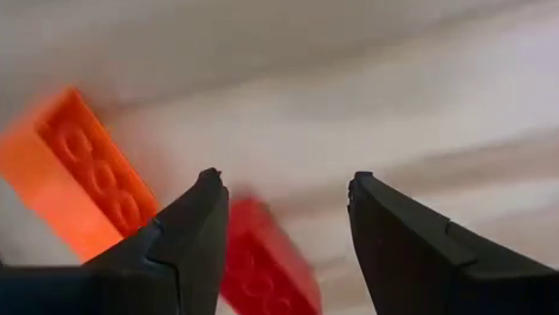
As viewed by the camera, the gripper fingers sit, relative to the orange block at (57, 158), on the right.
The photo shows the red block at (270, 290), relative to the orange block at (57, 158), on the right.
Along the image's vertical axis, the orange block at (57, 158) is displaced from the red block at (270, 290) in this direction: up.
